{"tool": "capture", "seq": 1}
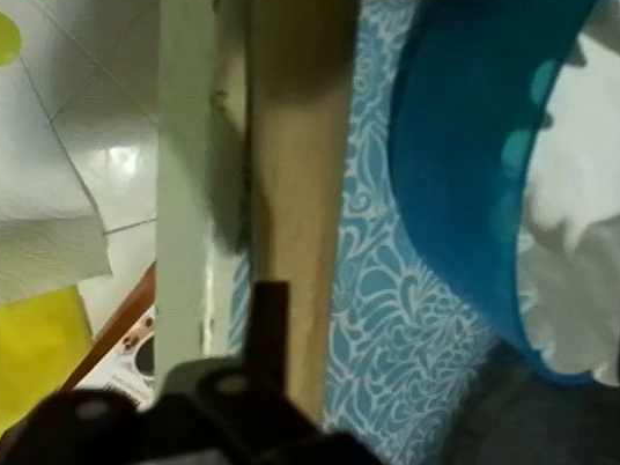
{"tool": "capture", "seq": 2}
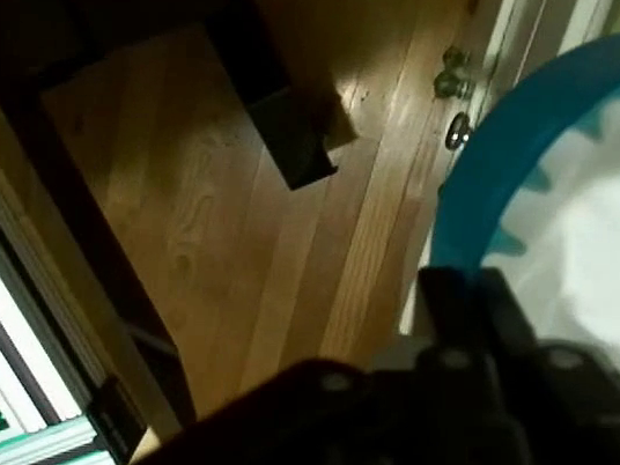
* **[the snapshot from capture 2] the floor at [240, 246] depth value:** 140.9 cm
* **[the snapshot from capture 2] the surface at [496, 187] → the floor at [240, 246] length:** 125.5 cm
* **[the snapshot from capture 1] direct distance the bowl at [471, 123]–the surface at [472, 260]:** 3.2 cm
